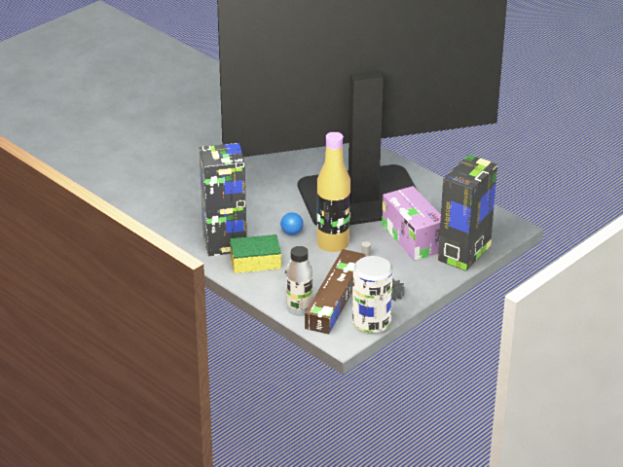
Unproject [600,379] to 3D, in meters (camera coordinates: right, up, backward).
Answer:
(0.471, -0.239, -2.586)

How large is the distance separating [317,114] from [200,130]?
41.1 cm

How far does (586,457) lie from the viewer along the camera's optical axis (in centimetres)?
268.1

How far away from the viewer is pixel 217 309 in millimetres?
4208

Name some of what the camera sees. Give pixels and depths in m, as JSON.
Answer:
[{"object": "box", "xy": [412, 222], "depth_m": 2.858}, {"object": "sponge", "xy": [255, 253], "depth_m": 2.834}]

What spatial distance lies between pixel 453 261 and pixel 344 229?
0.206 meters

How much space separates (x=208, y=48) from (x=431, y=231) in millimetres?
2638

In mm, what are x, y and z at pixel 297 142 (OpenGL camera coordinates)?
(-26, 169, -2932)

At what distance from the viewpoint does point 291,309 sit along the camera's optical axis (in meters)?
2.749

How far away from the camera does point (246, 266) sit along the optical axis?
2.843m

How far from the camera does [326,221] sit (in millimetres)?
2867

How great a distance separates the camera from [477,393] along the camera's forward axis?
12.928 feet

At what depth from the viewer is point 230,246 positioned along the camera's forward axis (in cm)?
287.5

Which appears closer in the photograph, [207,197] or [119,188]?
[207,197]

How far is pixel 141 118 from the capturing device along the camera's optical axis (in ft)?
10.763

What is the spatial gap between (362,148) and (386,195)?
99 millimetres

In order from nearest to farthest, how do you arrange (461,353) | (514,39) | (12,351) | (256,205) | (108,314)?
(108,314) → (12,351) → (256,205) → (461,353) → (514,39)

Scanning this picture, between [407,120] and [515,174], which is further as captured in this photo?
[515,174]
